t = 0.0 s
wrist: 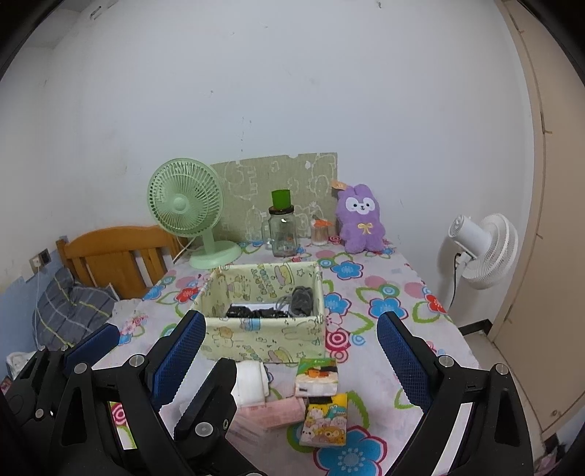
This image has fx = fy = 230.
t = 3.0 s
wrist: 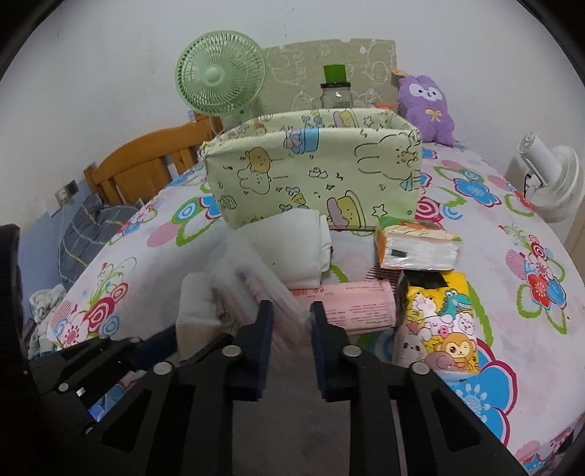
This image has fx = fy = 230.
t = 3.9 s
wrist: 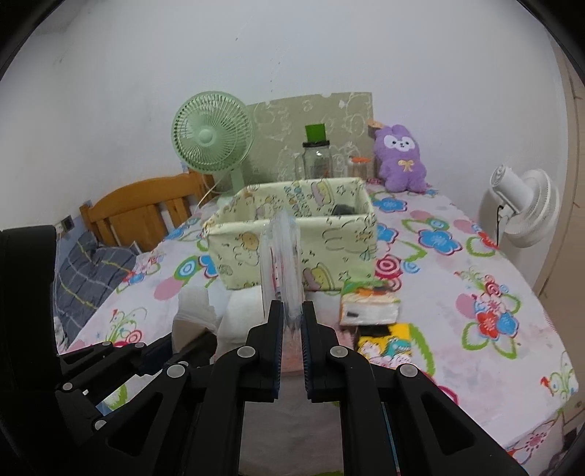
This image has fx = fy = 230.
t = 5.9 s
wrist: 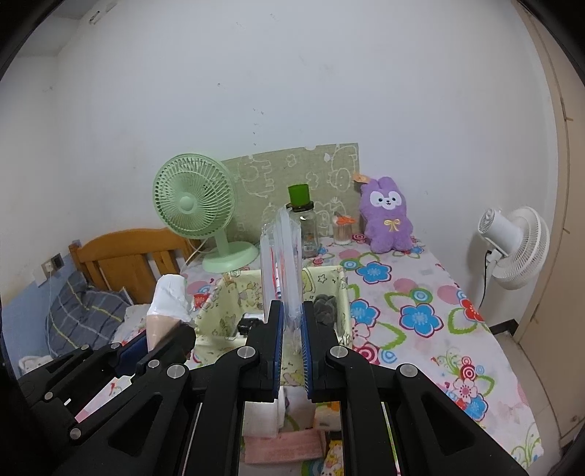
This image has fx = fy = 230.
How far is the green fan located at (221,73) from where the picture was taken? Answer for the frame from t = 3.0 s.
approximately 33.9 cm
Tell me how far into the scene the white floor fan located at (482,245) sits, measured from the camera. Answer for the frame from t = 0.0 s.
approximately 55.4 cm
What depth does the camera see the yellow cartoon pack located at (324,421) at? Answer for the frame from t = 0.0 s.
approximately 20.2 cm
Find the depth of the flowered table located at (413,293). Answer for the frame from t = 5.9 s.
approximately 38.6 cm
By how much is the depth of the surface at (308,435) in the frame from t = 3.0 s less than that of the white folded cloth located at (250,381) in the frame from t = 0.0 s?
16.9 cm
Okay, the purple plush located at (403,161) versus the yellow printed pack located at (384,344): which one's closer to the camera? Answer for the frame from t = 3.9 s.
the yellow printed pack
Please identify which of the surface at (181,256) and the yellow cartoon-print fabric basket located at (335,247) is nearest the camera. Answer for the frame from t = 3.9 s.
the yellow cartoon-print fabric basket located at (335,247)
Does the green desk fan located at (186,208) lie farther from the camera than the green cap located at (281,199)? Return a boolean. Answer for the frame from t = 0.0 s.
false
